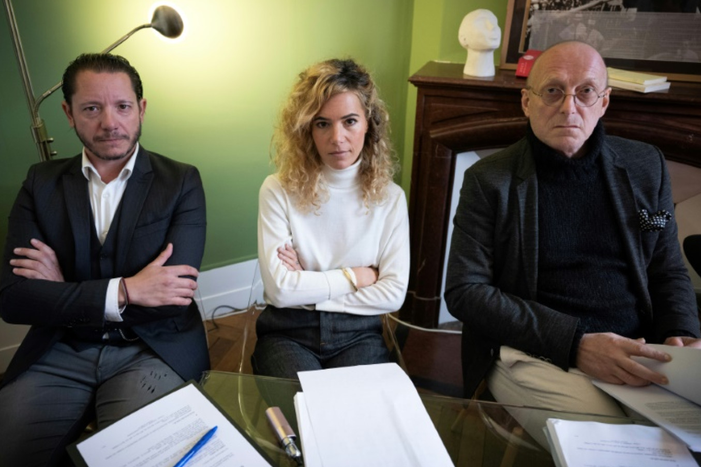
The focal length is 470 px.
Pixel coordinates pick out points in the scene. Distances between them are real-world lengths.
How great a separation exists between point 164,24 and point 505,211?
121 centimetres

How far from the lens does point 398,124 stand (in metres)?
2.62

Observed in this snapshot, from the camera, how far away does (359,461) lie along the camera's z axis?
32.5 inches

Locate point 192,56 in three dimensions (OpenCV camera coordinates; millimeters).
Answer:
(-668, -747, 1989)

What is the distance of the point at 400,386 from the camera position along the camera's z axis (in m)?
1.02

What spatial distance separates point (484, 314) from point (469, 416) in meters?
0.36

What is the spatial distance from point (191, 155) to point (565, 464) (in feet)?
6.14

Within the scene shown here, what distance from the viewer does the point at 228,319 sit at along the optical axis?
2.45 m

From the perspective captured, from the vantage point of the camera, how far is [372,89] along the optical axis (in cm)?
147

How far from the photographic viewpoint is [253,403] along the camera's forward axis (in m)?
1.00

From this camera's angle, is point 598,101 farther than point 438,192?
No

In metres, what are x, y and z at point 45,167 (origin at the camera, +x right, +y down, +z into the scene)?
(-0.93, -0.20, 1.44)

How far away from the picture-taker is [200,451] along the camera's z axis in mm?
823

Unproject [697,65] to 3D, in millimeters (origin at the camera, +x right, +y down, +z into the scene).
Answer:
(1317, -638, 1792)

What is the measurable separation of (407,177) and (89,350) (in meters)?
1.84

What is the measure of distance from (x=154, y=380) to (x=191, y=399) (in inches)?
17.8

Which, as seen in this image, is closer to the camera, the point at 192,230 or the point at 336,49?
the point at 192,230

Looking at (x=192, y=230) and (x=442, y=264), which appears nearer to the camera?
(x=192, y=230)

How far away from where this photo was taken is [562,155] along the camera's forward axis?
132cm

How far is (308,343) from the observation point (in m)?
1.39

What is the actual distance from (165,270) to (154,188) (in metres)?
0.28
